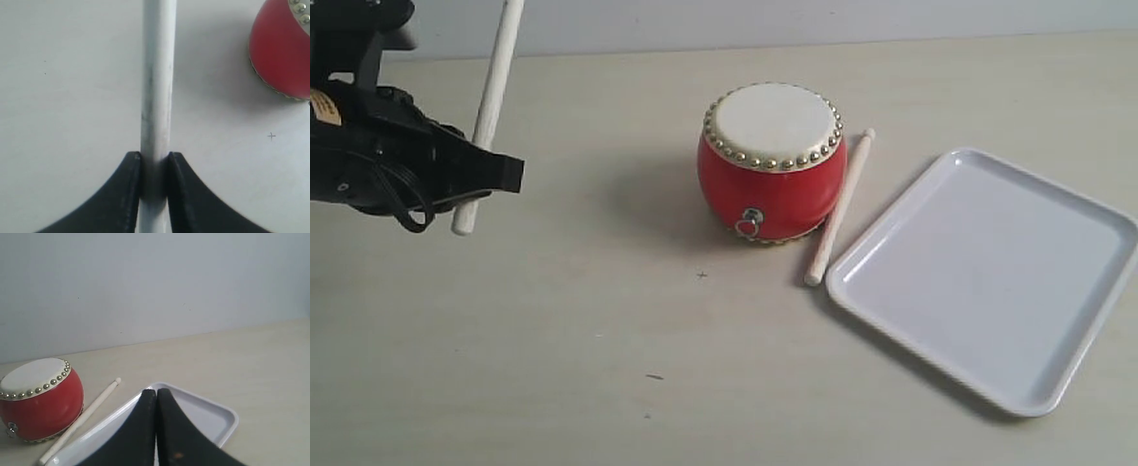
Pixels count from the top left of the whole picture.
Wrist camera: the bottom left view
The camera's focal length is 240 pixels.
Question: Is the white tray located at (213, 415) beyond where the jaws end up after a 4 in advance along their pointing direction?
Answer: yes

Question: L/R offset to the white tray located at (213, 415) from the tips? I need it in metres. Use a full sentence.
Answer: The lateral move that lines the hand up with the white tray located at (213, 415) is 0.100 m right.

